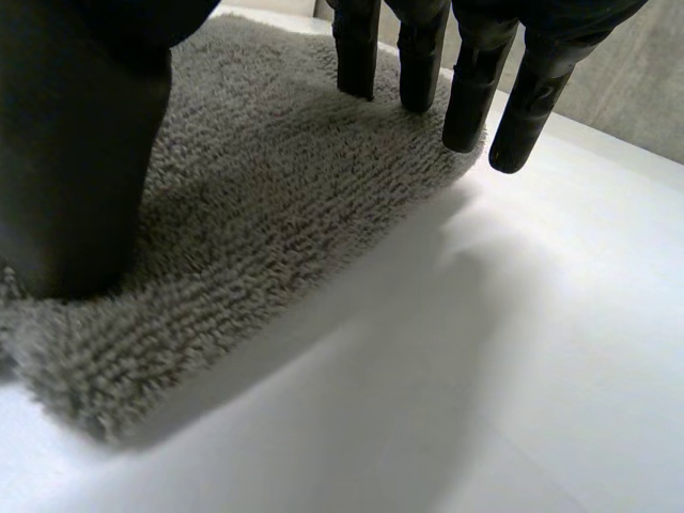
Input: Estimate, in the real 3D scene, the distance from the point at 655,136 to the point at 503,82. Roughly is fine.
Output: Approximately 22 centimetres
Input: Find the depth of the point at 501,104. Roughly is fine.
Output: Approximately 58 centimetres
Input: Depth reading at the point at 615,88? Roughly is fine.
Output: Approximately 53 centimetres
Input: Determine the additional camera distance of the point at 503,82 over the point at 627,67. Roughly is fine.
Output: Approximately 12 centimetres
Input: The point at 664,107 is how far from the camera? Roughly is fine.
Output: Approximately 49 centimetres
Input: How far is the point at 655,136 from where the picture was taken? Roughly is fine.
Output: Approximately 51 centimetres
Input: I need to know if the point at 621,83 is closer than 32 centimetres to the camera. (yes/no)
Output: No
